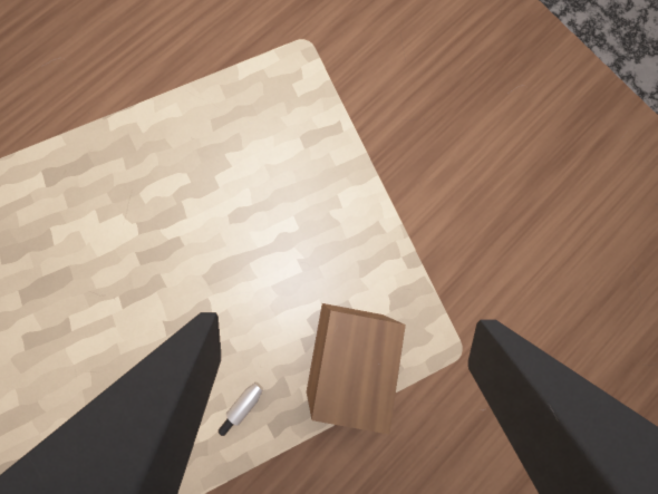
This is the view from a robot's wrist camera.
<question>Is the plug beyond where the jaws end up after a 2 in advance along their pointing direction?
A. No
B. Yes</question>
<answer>B. Yes</answer>
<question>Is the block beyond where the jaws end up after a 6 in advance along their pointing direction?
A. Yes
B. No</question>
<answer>B. No</answer>
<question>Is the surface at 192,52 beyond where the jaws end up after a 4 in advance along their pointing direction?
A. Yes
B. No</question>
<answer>A. Yes</answer>
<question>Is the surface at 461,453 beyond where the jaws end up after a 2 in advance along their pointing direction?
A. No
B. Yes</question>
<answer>B. Yes</answer>
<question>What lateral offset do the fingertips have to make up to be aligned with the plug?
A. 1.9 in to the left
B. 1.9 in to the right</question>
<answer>A. 1.9 in to the left</answer>
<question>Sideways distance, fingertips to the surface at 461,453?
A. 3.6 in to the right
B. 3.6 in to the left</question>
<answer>A. 3.6 in to the right</answer>
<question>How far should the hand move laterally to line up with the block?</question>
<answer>0.6 in to the right</answer>
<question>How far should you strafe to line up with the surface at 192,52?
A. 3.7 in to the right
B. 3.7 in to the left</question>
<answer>B. 3.7 in to the left</answer>
